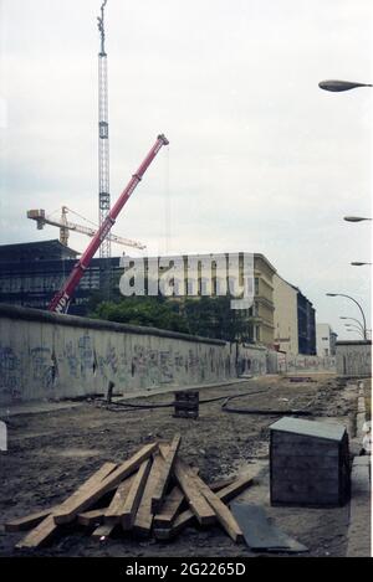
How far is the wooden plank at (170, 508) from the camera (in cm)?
598.0
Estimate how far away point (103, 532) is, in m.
5.52
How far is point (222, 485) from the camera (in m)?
7.41
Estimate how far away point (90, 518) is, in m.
5.71
